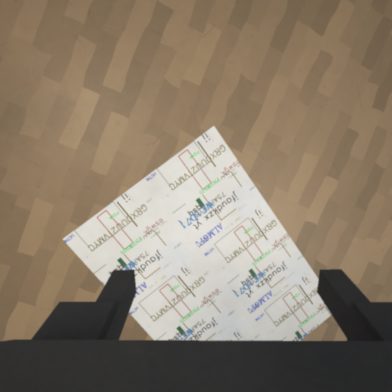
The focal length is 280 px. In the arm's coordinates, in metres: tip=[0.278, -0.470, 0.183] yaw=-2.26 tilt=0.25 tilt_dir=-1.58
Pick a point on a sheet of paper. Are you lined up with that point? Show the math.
Sheet of paper: pixel (203, 252)
Spot straight below the gripper: (176, 205)
Error right in the picture ~ 0.032 m
Error up in the picture ~ -0.059 m
Picture right, in the arm's axes = (cos(yaw), sin(yaw)) = (cos(-2.26), sin(-2.26)) = (-0.636, -0.772)
Picture up, in the arm's axes = (-sin(yaw), cos(yaw)) = (0.772, -0.636)
Move = error right * picture right + error up * picture up = 0.032 * (-0.636, -0.772) + (-0.059) * (0.772, -0.636) = (-0.066, 0.013) m
New position = tip + move = (0.278, -0.470) + (-0.066, 0.013) = (0.212, -0.457) m
Distance to move = sqrt((-0.066)**2 + 0.013**2) = 0.067 m
Lined up (within 0.02 m)? 0.067 >= 0.02, so no
